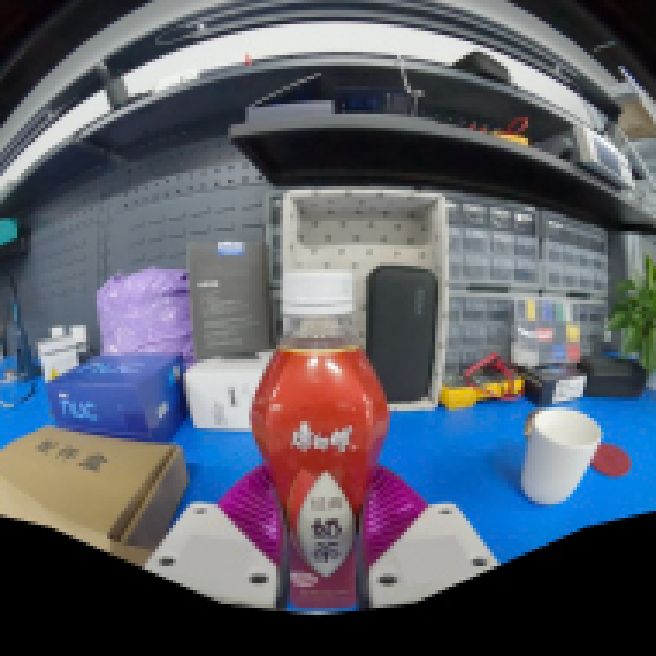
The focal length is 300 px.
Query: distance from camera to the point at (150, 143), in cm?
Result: 63.4 centimetres
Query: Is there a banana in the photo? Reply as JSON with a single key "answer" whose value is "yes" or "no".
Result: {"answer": "no"}
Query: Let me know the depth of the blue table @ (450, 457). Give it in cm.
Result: 33.5 centimetres
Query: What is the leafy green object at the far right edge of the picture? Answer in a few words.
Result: A potted plant
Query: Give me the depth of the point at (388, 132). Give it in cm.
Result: 37.3 centimetres
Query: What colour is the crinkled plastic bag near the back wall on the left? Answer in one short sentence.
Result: The plastic bag is purple.
